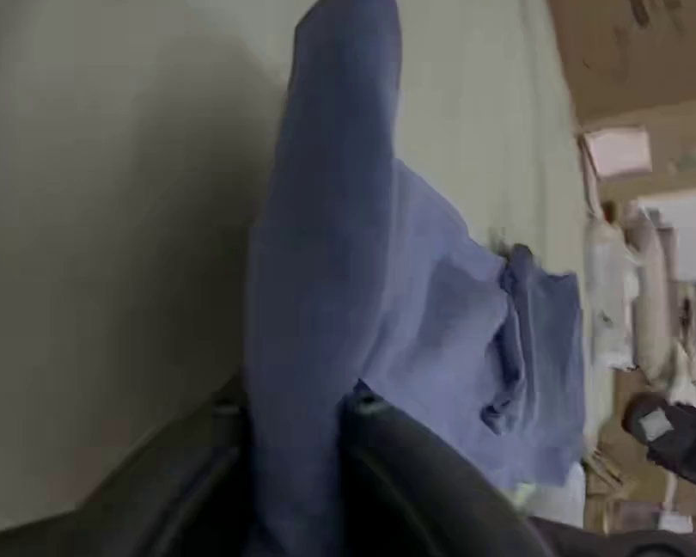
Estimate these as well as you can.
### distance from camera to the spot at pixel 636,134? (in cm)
About 90 cm.

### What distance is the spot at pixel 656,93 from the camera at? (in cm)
About 84 cm.

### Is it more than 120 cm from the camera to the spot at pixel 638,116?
Nope.

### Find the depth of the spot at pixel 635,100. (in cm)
About 86 cm.

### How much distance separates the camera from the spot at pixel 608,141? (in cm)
About 94 cm.

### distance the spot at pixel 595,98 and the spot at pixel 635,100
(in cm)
About 9 cm.

